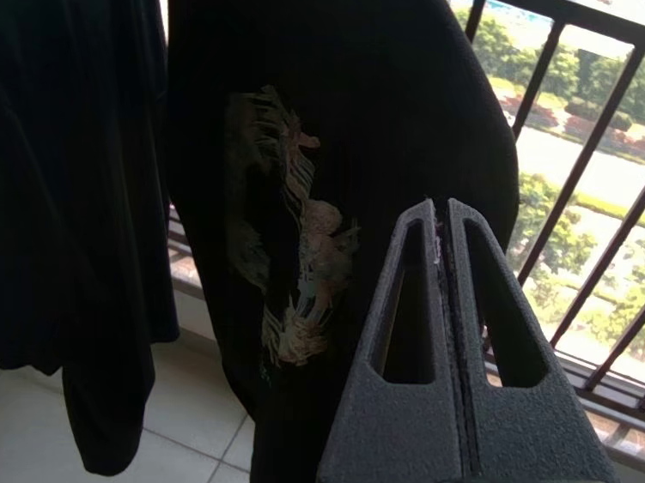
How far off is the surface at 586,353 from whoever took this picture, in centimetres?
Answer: 127.5 centimetres.
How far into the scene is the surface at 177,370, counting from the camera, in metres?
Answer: 1.578 metres.
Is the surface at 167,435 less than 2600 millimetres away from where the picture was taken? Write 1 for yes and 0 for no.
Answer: 1
